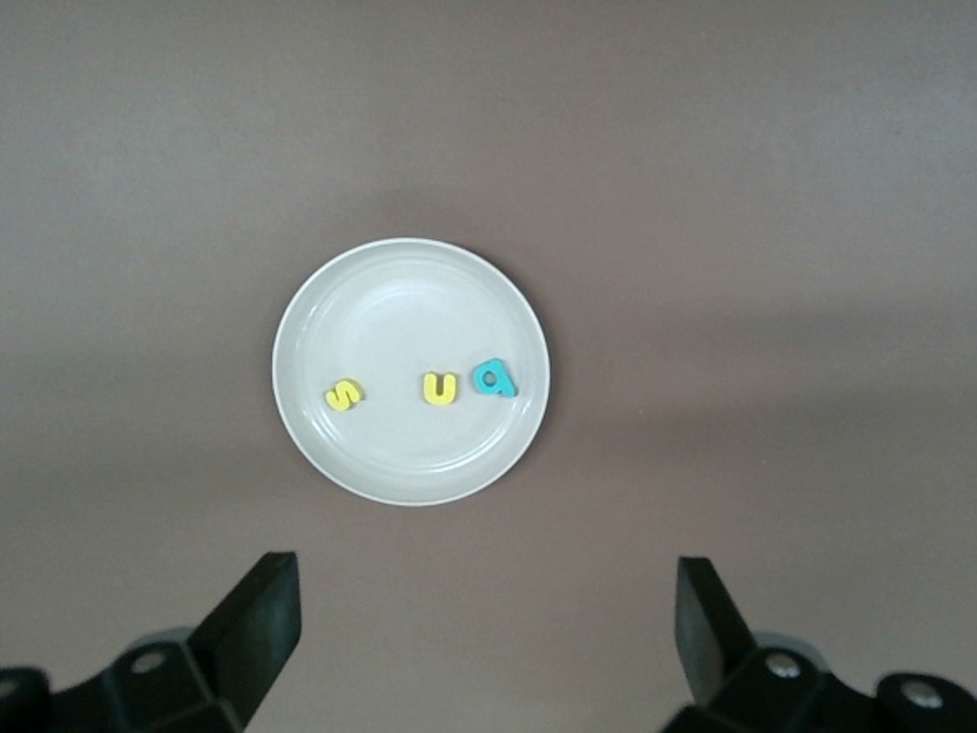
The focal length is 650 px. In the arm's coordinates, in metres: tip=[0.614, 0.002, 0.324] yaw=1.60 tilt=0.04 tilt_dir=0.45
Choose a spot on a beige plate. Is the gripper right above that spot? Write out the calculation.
Beige plate: pixel (399, 293)
Where the gripper would land: (510, 352)
Error right in the image: about -0.081 m
Error up in the image: about 0.046 m
Image right, in the arm's axes = (cos(yaw), sin(yaw)) = (cos(1.60), sin(1.60)) = (-0.029, 1.000)
Image up, in the arm's axes = (-sin(yaw), cos(yaw)) = (-1.000, -0.029)
Move = error right * image right + error up * image up = -0.081 * (-0.029, 1.000) + 0.046 * (-1.000, -0.029) = (-0.044, -0.082) m
New position = tip + move = (0.614, 0.002) + (-0.044, -0.082) = (0.570, -0.080) m
Distance to move = sqrt((-0.044)^2 + (-0.082)^2) = 0.093 m
Lined up (within 0.02 m)? 0.093 >= 0.02, so no
